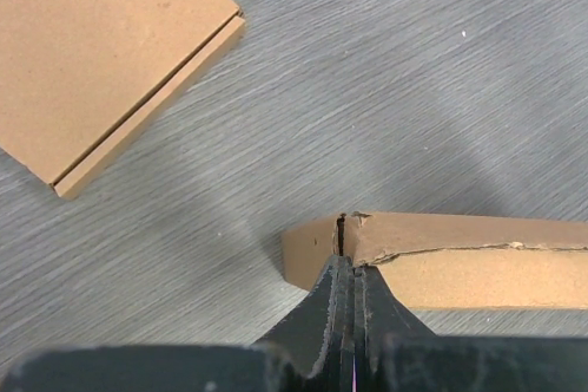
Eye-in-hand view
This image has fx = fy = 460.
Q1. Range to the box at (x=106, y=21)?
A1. Approx. 22.4 centimeters.

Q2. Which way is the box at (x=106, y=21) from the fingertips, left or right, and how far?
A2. Left: 12.1 centimeters.

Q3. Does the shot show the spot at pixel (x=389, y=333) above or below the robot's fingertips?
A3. Below.

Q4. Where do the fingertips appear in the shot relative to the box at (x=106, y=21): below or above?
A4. Below.

